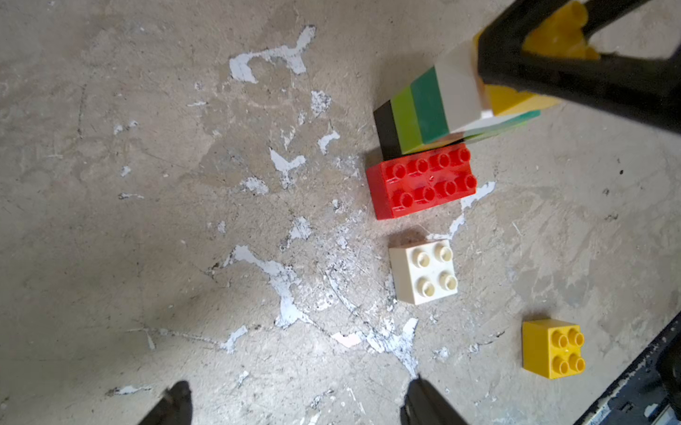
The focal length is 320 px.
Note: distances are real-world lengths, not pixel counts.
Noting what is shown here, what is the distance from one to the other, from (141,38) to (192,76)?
0.098 ft

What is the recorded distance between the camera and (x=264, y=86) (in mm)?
182

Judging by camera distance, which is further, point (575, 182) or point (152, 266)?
point (575, 182)

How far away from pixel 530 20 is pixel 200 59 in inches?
5.93

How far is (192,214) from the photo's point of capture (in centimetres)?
16.0

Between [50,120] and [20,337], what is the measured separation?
0.095 m

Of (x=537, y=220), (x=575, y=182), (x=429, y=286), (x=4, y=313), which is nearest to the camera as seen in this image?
(x=4, y=313)

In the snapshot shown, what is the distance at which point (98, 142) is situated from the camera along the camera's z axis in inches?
5.69

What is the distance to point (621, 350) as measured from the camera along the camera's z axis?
0.290 m

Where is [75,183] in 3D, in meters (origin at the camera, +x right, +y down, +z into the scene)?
(-0.128, -0.013, 0.139)

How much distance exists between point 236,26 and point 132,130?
8.1cm

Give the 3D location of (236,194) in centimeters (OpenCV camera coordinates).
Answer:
(-5.8, -0.9, 17.0)

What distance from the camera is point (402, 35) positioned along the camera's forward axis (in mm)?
225

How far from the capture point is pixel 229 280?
0.164m

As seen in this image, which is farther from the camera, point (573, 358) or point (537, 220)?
point (537, 220)

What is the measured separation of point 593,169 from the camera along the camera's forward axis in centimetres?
29.4

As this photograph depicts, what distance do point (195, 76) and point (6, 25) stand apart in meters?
0.085

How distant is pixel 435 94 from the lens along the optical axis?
0.161 m

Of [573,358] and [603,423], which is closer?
[573,358]

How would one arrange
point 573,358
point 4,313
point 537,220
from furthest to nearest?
1. point 537,220
2. point 573,358
3. point 4,313

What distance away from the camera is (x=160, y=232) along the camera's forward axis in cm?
15.2

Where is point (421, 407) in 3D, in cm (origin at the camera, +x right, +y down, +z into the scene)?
(2.2, 5.2, 9.1)

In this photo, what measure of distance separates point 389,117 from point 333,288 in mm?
102
